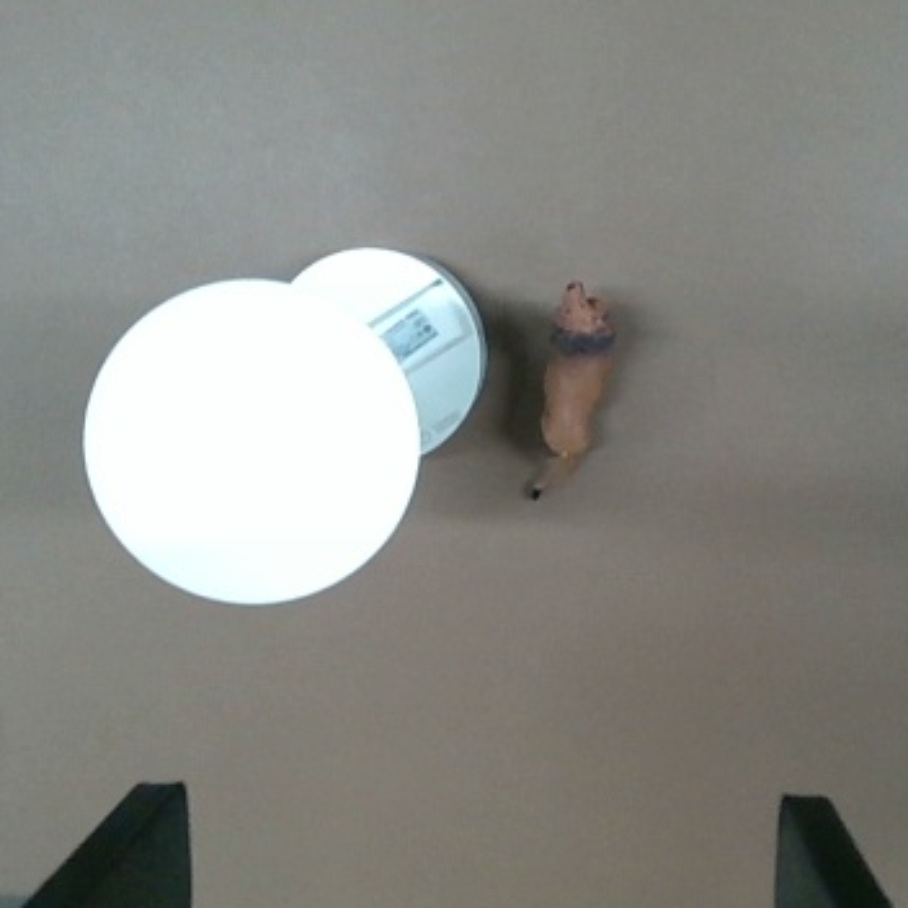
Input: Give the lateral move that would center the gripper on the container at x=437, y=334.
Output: Should be 2.0 in left.
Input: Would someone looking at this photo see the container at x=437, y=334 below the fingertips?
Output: No.
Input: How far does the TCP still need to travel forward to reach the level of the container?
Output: Around 15.3 in to go.
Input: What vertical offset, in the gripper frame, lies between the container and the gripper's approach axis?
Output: Should be 4.1 in up.
